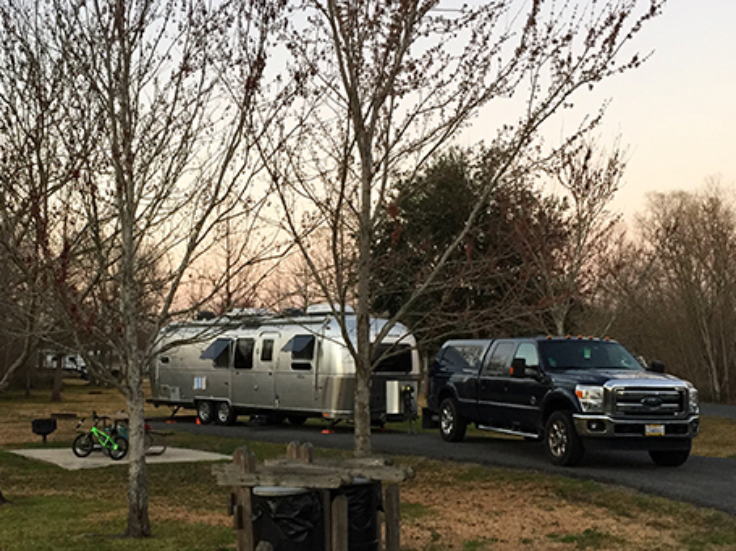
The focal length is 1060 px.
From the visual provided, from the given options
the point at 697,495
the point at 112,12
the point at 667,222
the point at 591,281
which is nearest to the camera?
the point at 112,12

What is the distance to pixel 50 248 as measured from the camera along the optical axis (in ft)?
36.2

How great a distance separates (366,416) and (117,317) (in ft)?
9.88

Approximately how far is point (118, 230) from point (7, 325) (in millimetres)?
2764

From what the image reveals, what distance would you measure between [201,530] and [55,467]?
291 inches

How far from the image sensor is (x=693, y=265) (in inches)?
1912

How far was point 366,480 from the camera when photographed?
27.2 ft

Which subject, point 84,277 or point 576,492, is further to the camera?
point 576,492

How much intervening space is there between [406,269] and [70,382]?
57.9m

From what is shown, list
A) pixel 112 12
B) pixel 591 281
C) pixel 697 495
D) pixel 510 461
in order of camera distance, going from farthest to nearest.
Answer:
pixel 591 281 → pixel 510 461 → pixel 697 495 → pixel 112 12

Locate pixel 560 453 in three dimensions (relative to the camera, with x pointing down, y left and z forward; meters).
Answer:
(2.74, -2.95, 16.72)

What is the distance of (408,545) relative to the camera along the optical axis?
10.6 m

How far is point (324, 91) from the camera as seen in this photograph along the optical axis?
11675 mm

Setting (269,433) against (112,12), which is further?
(269,433)

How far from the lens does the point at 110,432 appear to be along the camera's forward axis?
18.8 m

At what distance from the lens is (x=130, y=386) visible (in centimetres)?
1067

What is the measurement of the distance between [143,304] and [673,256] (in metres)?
39.6

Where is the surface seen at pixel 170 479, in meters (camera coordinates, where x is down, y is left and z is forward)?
(3.16, 3.06, 16.32)

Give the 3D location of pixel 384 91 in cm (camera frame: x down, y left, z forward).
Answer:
(-198, -17, 1147)

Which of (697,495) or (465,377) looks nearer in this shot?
(697,495)

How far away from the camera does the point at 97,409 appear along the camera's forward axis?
130 feet

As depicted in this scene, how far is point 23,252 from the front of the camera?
35.1ft

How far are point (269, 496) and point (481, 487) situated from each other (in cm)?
747
